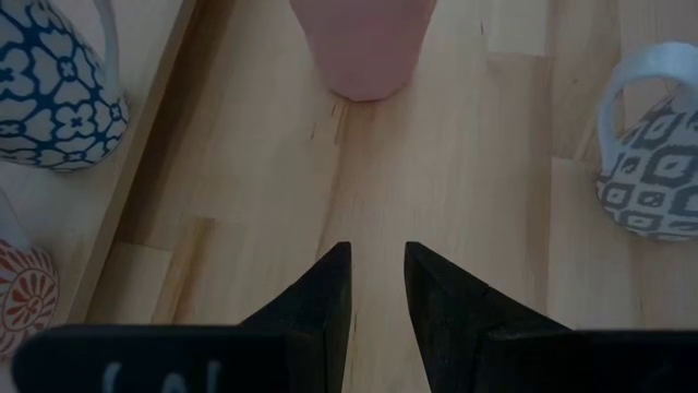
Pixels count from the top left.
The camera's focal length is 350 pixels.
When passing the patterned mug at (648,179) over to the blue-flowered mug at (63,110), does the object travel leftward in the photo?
yes
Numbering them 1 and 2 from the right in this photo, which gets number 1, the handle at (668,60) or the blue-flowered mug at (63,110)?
the handle
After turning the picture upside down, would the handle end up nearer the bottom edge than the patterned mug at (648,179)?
yes
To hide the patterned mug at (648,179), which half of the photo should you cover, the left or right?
right
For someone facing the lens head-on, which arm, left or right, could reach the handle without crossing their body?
left
